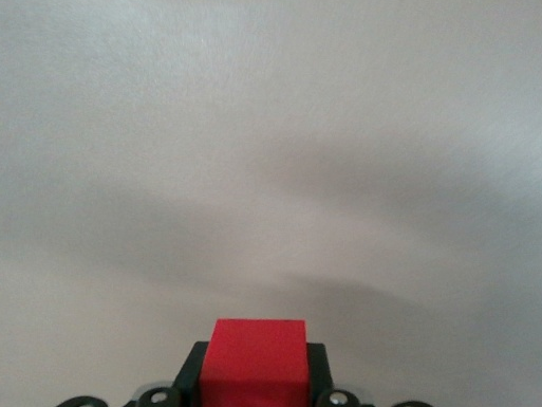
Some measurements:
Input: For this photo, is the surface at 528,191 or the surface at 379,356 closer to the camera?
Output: the surface at 528,191
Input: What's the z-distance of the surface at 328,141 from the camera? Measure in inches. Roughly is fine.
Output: 8 inches
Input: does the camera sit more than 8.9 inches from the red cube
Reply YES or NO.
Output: NO
